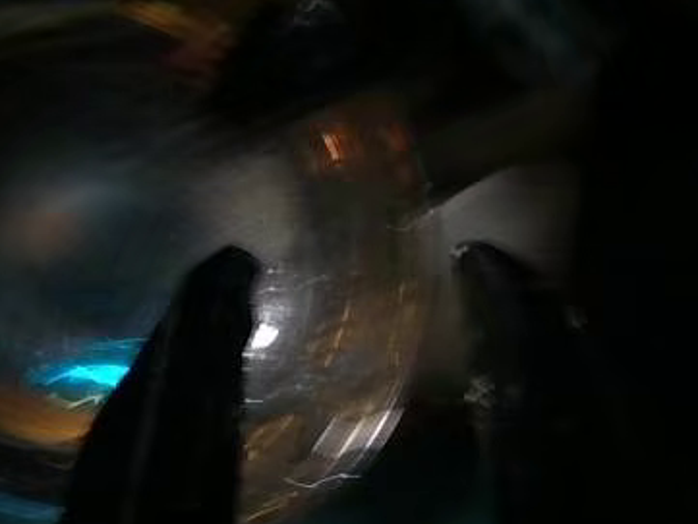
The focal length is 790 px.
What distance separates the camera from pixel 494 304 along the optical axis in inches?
3.82

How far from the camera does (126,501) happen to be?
70 mm

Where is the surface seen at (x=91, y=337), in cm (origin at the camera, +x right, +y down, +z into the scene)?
(-5.2, 1.5, 15.6)

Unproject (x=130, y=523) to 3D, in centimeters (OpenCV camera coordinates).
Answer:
(-1.9, 2.2, 6.9)

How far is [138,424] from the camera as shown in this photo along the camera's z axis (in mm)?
76

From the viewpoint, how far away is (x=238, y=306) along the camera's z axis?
0.094 meters

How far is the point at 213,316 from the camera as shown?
0.091m

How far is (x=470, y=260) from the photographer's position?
4.35 inches

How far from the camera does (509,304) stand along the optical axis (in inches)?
3.71

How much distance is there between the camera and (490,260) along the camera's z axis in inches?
4.24

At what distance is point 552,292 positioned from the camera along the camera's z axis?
10.1 centimetres
